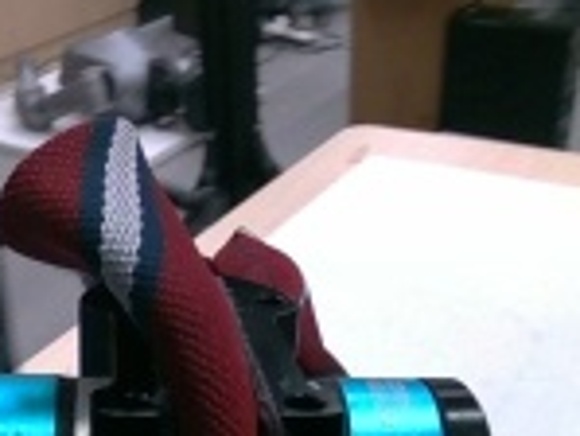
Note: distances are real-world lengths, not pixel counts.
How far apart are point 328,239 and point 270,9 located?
3.14 meters

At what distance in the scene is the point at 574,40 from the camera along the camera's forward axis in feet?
7.23

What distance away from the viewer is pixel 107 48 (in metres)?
2.54

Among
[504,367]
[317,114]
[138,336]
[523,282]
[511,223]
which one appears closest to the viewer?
[138,336]

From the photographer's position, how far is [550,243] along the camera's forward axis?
62.5 cm

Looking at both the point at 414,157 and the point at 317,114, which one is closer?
the point at 414,157

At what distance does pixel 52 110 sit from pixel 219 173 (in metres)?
1.15

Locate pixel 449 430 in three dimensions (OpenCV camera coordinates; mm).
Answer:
(15, 20, 84)

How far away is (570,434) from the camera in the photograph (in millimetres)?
448

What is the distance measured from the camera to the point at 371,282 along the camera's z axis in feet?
1.91

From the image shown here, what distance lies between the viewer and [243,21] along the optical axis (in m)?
1.55

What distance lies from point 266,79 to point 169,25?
2.445ft

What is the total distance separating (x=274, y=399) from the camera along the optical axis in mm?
83

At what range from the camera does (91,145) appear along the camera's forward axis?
0.08m

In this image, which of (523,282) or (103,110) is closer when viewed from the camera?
(523,282)

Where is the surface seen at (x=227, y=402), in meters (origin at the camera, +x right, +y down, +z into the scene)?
(-0.006, 0.017, 0.076)

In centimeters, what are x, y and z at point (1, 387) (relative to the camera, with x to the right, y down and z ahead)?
(-2.9, 1.7, 8.2)

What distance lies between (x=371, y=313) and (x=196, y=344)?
1.556ft

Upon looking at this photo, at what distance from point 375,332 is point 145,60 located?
213.6 centimetres

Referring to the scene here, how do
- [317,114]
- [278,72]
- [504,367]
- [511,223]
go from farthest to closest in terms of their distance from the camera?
[278,72] → [317,114] → [511,223] → [504,367]

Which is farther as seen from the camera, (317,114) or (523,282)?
(317,114)

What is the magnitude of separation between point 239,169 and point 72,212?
1558 millimetres

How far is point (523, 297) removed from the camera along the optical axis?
1.849 feet
